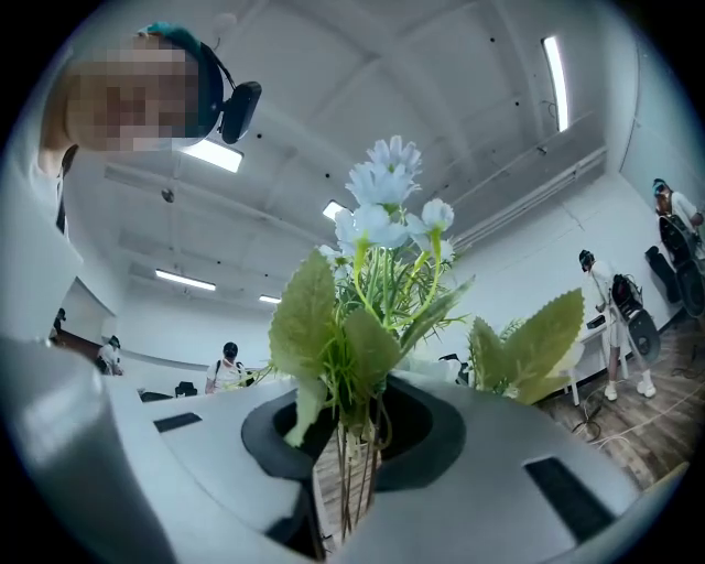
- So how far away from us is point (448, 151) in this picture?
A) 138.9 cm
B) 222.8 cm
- B) 222.8 cm
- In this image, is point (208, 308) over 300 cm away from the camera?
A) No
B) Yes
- B) Yes
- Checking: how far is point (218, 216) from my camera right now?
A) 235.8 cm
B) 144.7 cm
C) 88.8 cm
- A) 235.8 cm
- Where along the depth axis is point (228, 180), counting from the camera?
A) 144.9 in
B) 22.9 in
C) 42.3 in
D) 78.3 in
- D) 78.3 in
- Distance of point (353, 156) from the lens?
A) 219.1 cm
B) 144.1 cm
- A) 219.1 cm
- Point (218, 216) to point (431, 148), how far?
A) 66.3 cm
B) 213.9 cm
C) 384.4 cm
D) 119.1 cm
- C) 384.4 cm
